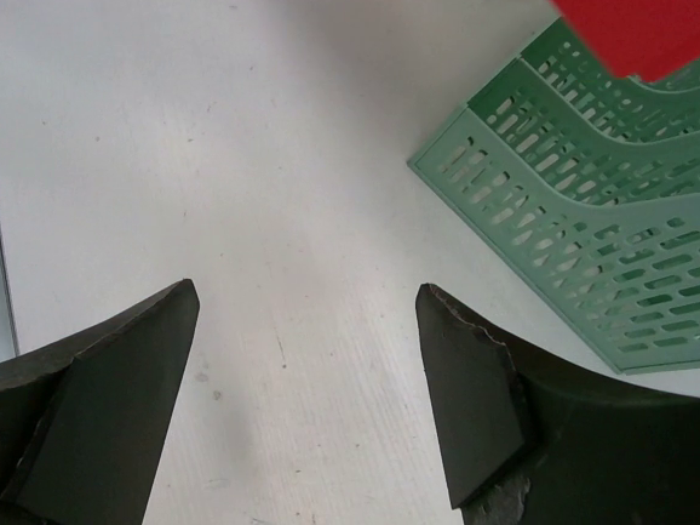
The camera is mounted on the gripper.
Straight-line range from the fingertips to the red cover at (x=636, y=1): 18.8 centimeters.
